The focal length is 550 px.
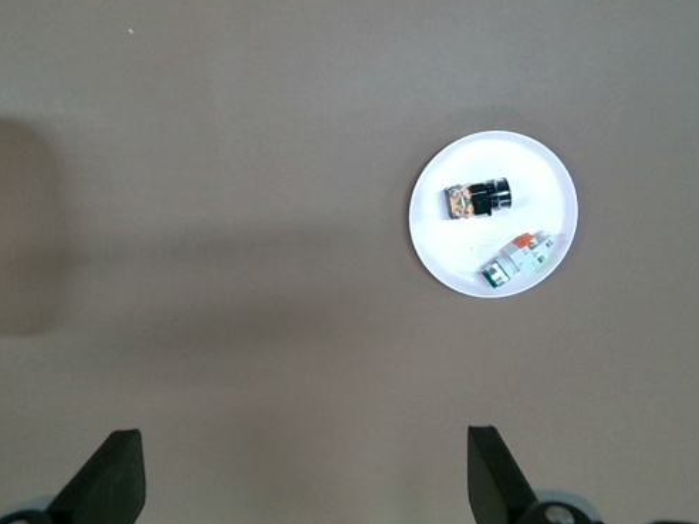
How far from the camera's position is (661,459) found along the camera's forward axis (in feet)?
2.246

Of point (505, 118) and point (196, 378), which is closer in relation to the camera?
point (505, 118)

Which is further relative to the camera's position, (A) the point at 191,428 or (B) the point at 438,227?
(A) the point at 191,428

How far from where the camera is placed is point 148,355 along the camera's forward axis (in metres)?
0.658

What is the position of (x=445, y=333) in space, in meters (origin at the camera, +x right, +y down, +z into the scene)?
(0.112, 0.083, 0.651)

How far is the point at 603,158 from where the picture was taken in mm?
608

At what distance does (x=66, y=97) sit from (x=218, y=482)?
491 mm

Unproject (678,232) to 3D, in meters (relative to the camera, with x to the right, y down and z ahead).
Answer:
(0.374, -0.034, 0.625)

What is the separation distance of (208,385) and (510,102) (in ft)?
1.571

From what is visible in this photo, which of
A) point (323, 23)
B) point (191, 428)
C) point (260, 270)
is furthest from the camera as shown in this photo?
point (191, 428)

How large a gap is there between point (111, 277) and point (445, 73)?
44.5 cm

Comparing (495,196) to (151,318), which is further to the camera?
(151,318)

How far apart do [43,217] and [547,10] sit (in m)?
0.607

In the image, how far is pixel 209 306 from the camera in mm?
644

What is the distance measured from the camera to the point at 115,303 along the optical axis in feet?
2.113

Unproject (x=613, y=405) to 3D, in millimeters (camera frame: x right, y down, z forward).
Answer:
(317, 172, 670)

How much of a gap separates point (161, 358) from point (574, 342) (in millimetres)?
490

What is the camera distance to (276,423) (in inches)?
26.60

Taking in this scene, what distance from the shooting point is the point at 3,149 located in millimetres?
606

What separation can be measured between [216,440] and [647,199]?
580 mm

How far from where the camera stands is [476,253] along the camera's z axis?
0.628 metres

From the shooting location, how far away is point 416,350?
65.5 cm

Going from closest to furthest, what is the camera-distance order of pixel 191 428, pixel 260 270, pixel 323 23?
pixel 323 23 → pixel 260 270 → pixel 191 428
